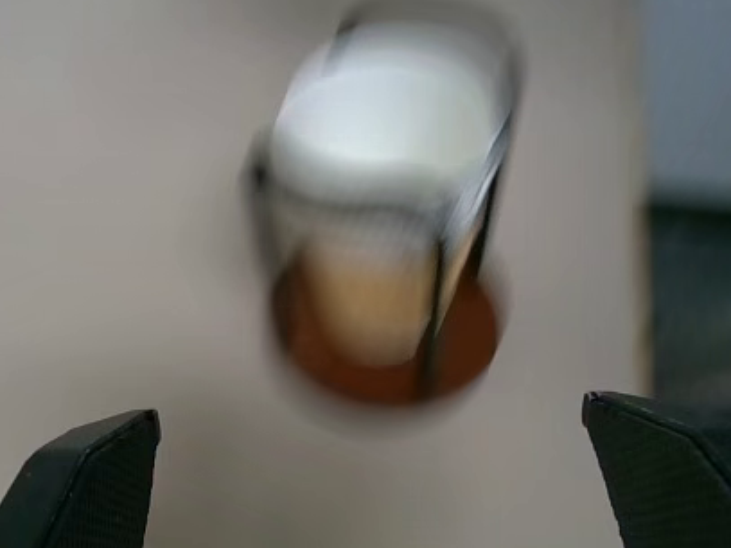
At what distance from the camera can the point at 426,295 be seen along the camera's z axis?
260mm

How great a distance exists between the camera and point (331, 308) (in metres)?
0.282

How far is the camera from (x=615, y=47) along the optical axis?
0.426 meters

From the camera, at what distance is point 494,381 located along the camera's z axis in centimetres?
30.2

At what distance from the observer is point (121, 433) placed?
0.087 metres

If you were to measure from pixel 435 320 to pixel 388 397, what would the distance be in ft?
0.129

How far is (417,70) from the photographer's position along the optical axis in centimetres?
24.1

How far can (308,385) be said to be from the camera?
0.980 feet

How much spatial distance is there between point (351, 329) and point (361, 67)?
101 mm

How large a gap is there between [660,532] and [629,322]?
24.8 centimetres

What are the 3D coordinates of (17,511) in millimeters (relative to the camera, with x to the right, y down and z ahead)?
(-35, 24, 66)

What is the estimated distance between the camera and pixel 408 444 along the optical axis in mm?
284

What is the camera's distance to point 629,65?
41.6 cm

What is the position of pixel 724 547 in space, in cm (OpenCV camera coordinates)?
(3.6, 2.8, 7.3)

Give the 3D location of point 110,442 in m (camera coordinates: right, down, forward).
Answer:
(-0.031, 0.020, 0.081)
